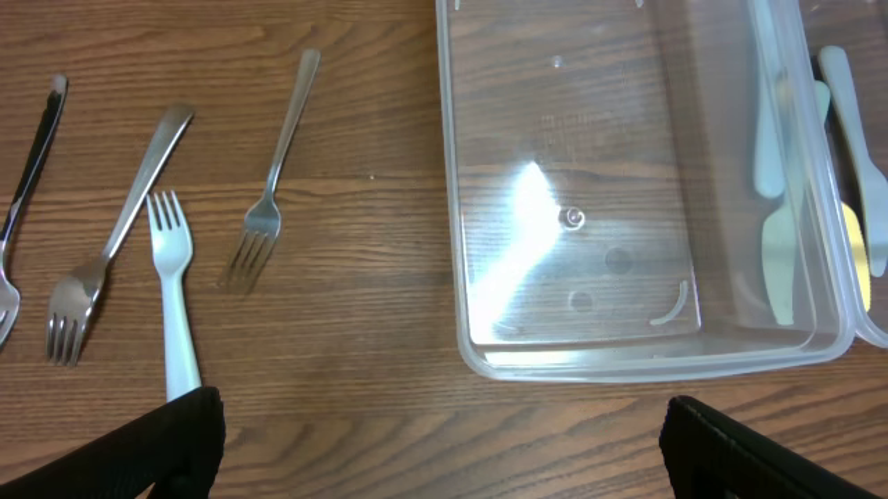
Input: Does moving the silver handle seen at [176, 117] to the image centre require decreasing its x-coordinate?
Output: No
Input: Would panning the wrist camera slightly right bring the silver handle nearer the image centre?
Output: No
